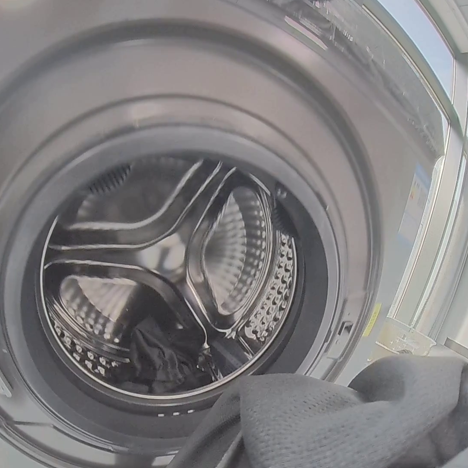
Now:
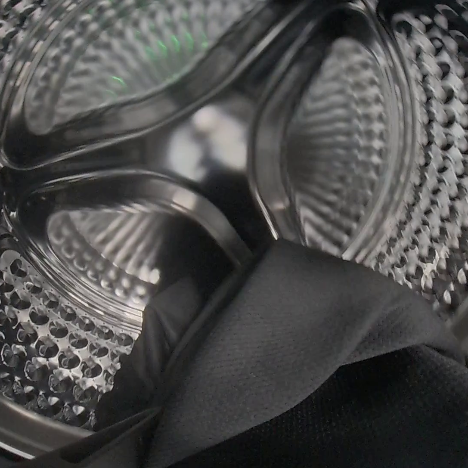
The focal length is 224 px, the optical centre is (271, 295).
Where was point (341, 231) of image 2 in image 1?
[237, 294]
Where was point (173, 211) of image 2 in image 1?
[146, 286]
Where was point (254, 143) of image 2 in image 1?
[188, 254]
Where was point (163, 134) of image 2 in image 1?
[144, 248]
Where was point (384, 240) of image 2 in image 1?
[262, 299]
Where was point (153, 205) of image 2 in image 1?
[134, 282]
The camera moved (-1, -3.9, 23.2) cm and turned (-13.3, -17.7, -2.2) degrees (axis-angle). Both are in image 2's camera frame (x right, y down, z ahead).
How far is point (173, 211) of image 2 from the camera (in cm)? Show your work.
Same point in image 1: (146, 286)
Lens distortion: too large to triangulate
Depth by eye: about 20.7 cm
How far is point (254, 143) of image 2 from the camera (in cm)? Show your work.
Same point in image 1: (188, 254)
Lens distortion: too large to triangulate
Depth by eye: about 19.0 cm
